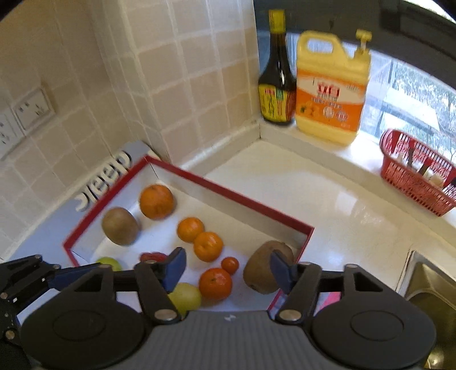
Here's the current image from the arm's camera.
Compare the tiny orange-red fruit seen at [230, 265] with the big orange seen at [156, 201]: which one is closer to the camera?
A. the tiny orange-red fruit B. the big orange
A
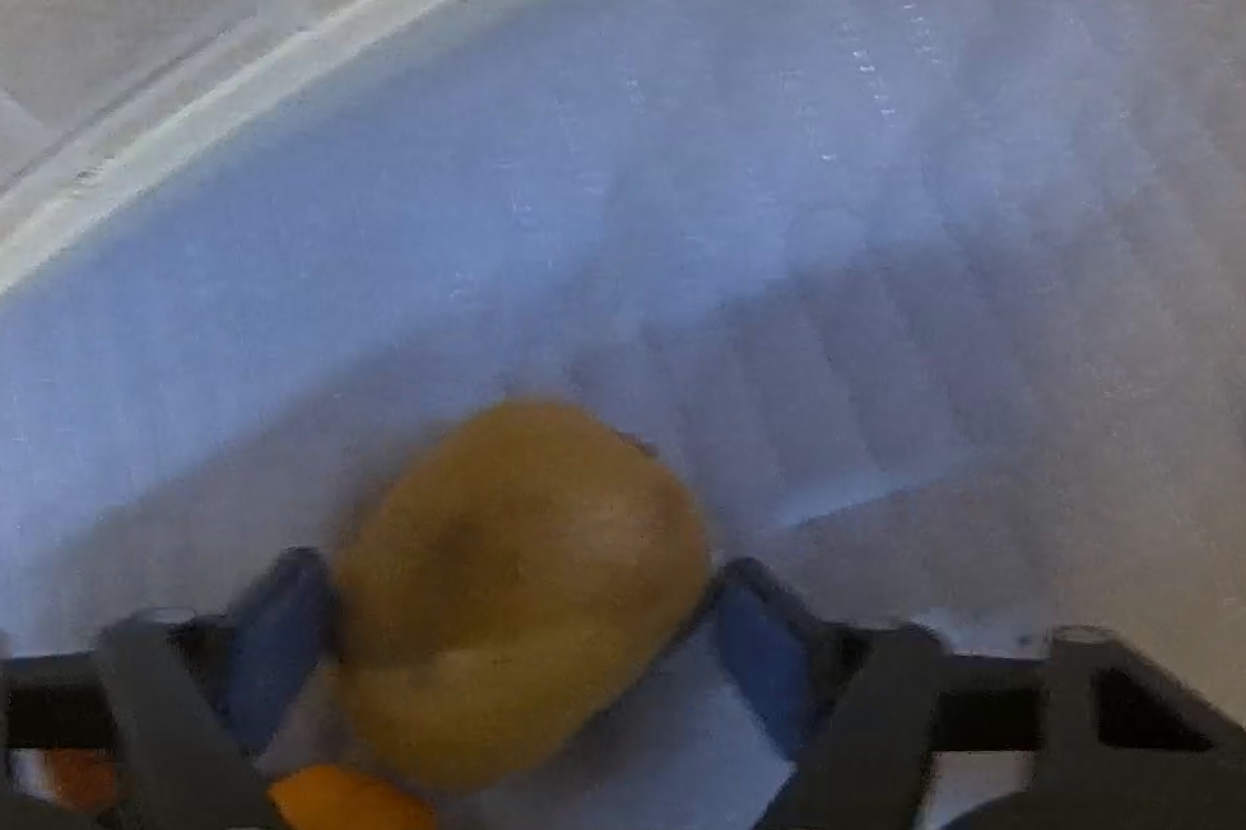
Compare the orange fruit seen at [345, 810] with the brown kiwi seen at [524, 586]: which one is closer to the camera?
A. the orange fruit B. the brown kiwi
B
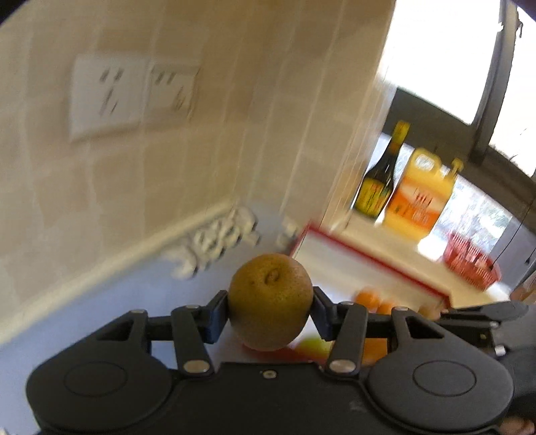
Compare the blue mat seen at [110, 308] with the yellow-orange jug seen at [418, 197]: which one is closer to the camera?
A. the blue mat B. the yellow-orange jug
A
